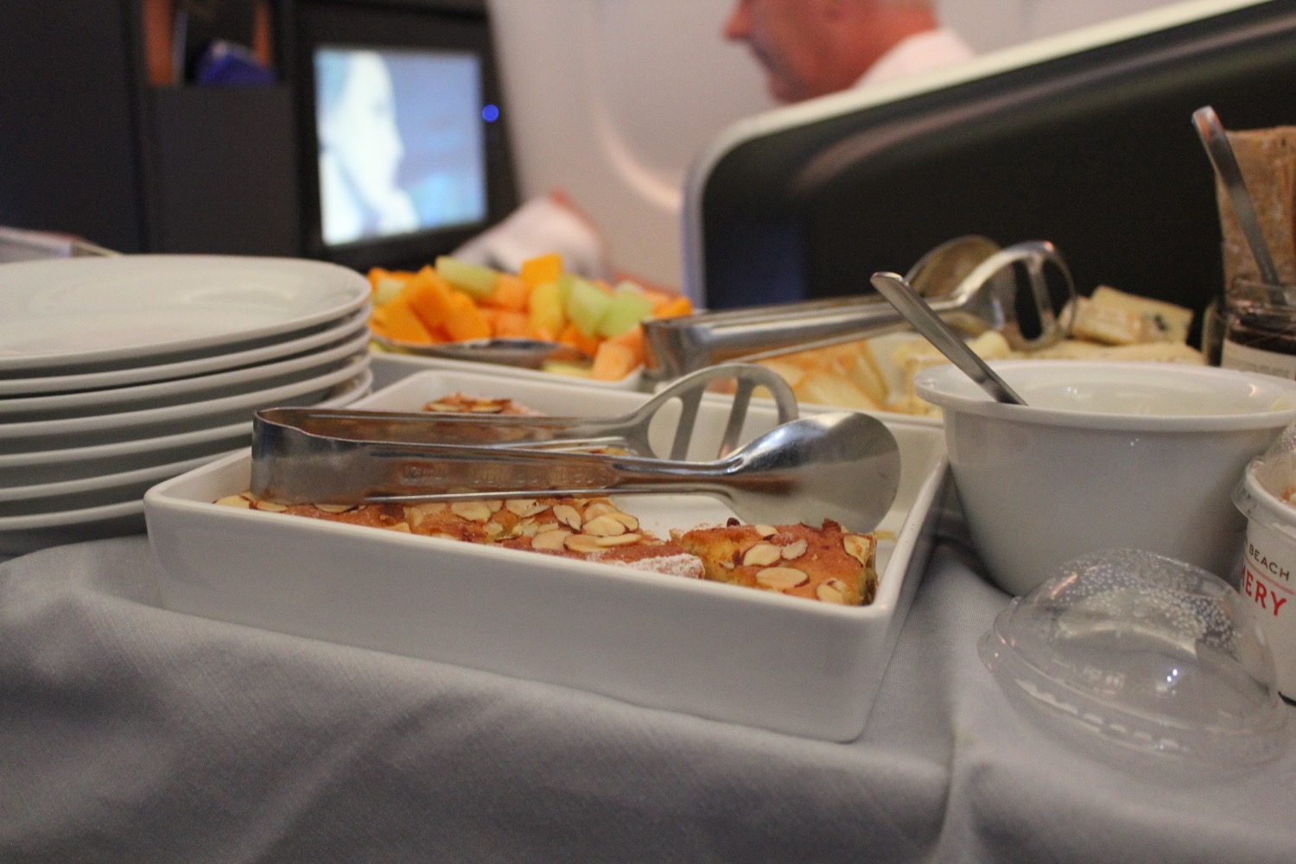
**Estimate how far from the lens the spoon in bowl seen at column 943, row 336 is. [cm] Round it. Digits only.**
48

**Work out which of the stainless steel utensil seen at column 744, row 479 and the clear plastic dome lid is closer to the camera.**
clear plastic dome lid

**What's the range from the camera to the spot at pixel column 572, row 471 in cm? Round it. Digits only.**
51

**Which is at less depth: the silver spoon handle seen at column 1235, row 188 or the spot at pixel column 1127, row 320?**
silver spoon handle seen at column 1235, row 188

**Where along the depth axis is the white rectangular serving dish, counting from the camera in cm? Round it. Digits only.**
44

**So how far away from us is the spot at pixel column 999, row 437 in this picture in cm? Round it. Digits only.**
49

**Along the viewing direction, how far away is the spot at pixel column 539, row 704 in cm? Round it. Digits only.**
44

